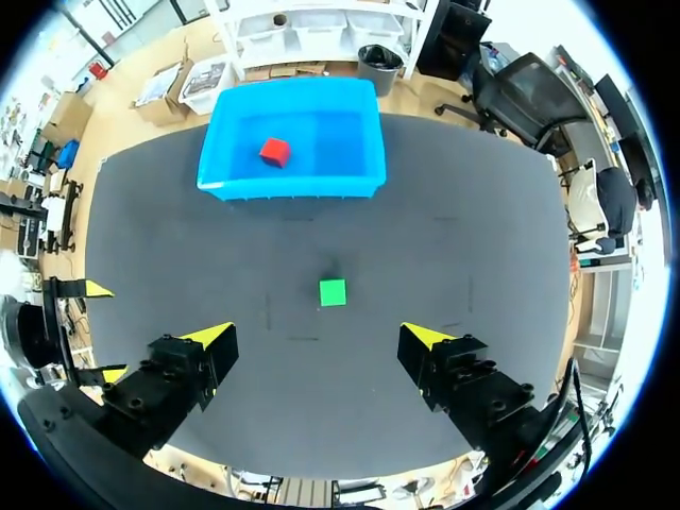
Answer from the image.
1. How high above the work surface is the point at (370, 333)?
0 mm
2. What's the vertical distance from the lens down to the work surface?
290 mm
